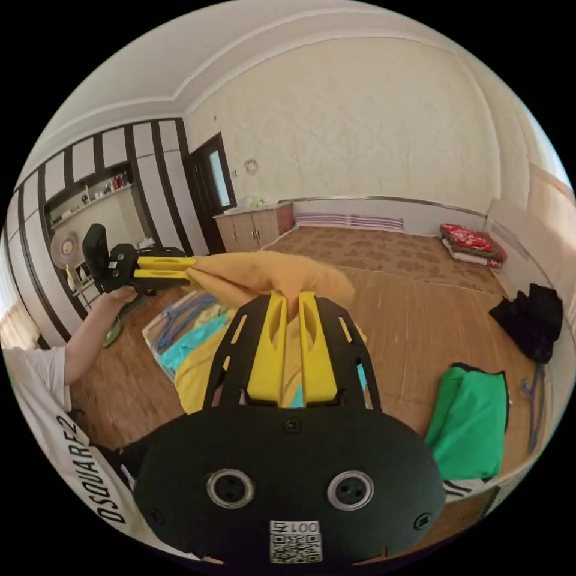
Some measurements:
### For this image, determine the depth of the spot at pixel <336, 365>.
Roughly 7 cm

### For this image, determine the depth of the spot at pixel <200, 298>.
Roughly 93 cm

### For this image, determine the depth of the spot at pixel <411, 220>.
Roughly 136 cm

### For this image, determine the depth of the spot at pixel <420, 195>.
Roughly 118 cm

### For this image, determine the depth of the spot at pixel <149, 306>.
Roughly 207 cm

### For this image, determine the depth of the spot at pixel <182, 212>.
Roughly 244 cm

